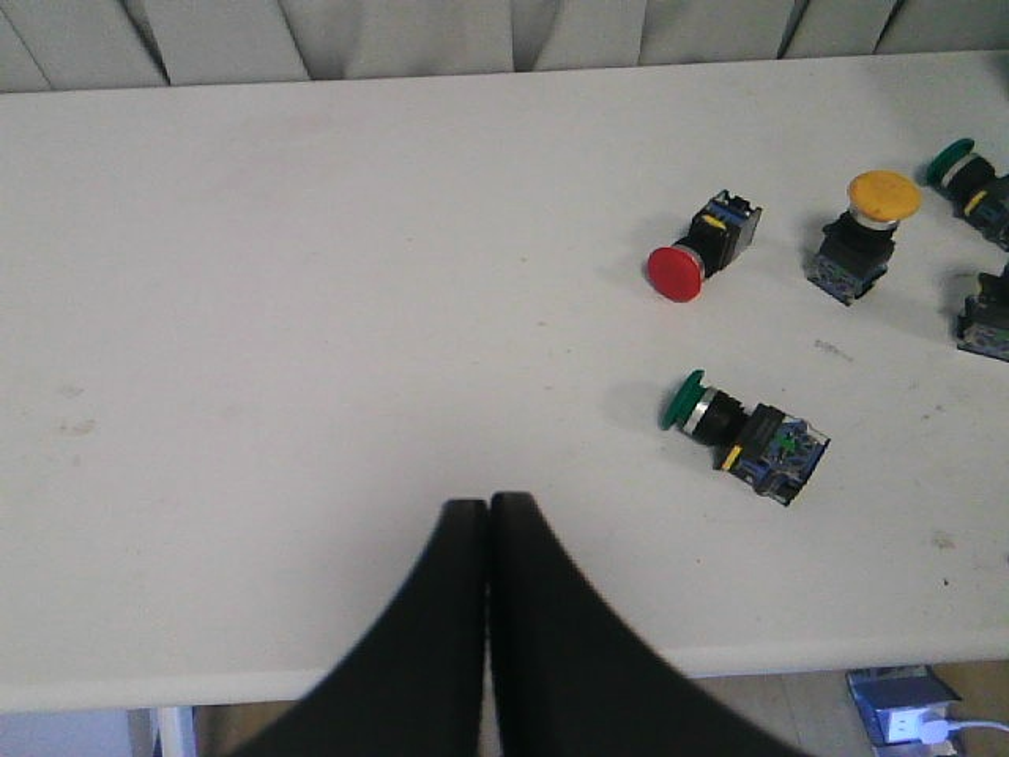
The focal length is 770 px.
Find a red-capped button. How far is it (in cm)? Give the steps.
Pixel: (673, 267)
Endpoints: (648, 273), (702, 273)
Apparent size = 702 − 648 = 54 px
True size ≈ 3.6 cm
Depth = focal length × true size / apparent size = 770 × 3.6 / 54 = 51.3 cm
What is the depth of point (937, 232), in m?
0.53
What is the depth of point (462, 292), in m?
0.51
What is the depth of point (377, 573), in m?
0.39
